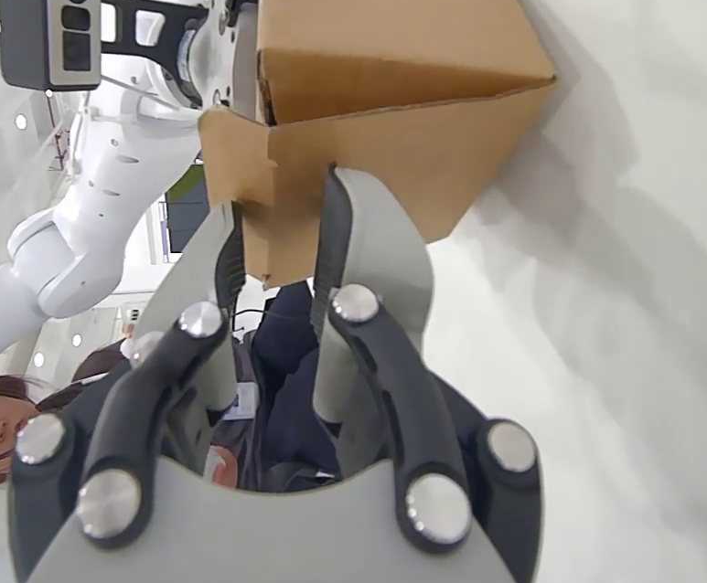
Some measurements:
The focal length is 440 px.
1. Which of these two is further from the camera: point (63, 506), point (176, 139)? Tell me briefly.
Point (176, 139), I'd say.
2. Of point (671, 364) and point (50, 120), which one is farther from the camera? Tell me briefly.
Point (50, 120) is farther.
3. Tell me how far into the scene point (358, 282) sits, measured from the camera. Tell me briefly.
It's 3.8 inches away.
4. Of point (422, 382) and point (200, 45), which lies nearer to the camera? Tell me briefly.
Going with point (422, 382).
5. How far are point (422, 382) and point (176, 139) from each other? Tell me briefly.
Close to 13.1 inches.
